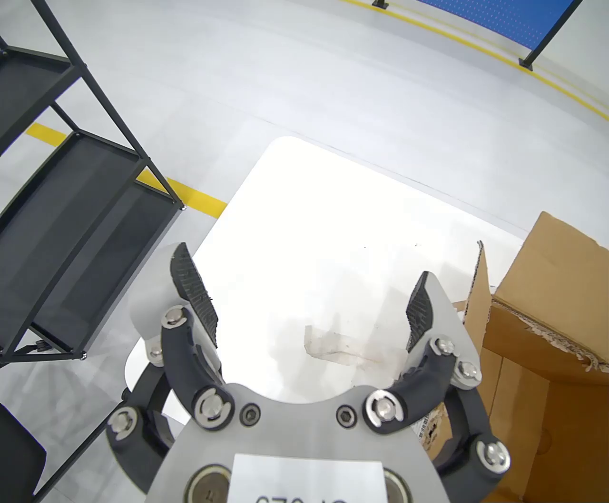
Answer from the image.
Tell me the distance between the spot at pixel (443, 282) and the spot at pixel (202, 394). I need it in metres. Leave out the unit. 0.50
the depth at the spot at pixel (183, 71)? I need it in metres. Leave out the unit. 1.42
Compute the depth of the spot at pixel (443, 282) in camera coordinates. I need it in metres. Leave out the unit. 0.44
please estimate depth for the spot at pixel (183, 65)
I need it in metres. Leave out the unit. 1.44
How much distance separates the camera from the spot at pixel (413, 20)? I need it in metres. Leave out the unit. 1.81
distance from camera to the spot at pixel (279, 34)? I need it in metres. Leave out the unit. 1.60
is the spot at pixel (501, 364) closer than 0.9 m to the camera
Return a boolean. True
